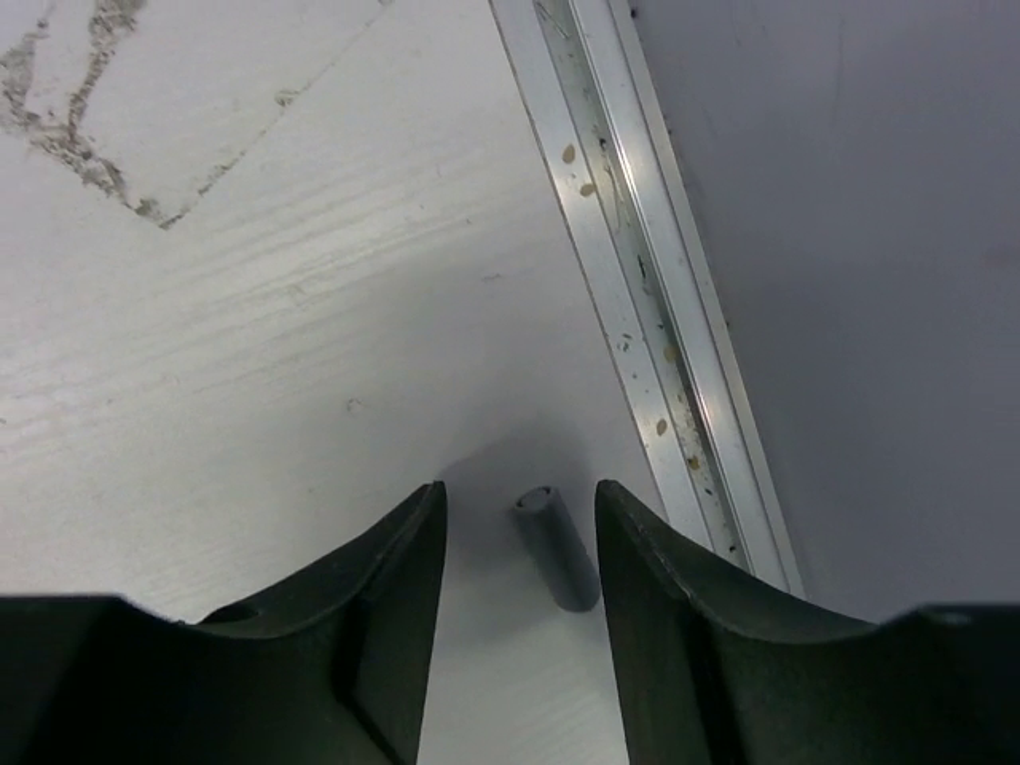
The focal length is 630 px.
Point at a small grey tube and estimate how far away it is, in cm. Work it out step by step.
Pixel: (544, 521)
Endpoints: (529, 491), (585, 611)
Apparent size = sqrt((585 - 529)^2 + (611 - 491)^2) = 132 px
True size: about 3.5 cm
Depth = focal length * true size / apparent size = 630 * 3.5 / 132 = 16.7 cm
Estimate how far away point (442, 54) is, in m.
0.140
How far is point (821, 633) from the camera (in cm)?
6.5
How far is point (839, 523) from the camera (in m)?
0.171
